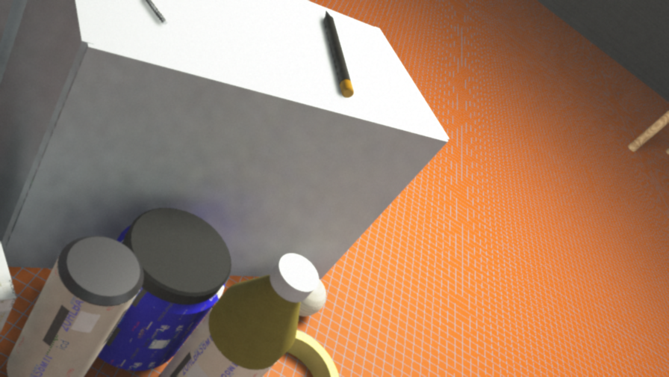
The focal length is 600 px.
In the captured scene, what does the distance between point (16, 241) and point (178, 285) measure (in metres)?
0.145

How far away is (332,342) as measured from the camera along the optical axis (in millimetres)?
632

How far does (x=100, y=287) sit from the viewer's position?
366 mm

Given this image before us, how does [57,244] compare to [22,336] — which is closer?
[22,336]

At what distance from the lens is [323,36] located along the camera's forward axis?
570 millimetres

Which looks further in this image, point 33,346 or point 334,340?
point 334,340

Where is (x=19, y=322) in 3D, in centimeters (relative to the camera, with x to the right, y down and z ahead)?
(-24.2, 10.2, 46.4)

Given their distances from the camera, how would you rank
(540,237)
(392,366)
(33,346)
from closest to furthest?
(33,346) → (392,366) → (540,237)

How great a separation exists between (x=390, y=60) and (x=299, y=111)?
19.2cm

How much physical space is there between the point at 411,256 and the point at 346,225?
230 mm

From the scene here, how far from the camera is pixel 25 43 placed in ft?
1.618

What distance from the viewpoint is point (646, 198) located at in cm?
164.3

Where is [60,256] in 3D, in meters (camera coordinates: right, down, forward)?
(-0.167, 0.042, 0.368)

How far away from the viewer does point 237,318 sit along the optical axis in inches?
15.88

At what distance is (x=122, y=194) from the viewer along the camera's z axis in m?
0.470

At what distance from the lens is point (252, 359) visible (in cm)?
40.8

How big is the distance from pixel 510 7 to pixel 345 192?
2070 millimetres
